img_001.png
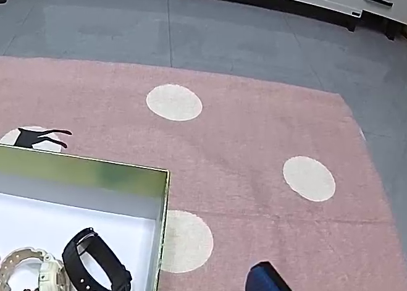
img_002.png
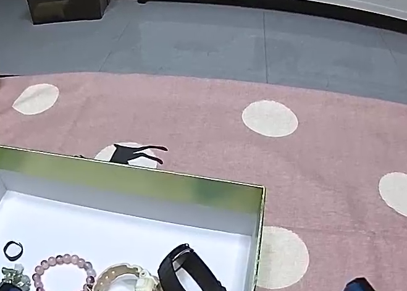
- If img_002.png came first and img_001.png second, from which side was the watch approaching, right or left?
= right
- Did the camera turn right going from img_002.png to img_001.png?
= yes
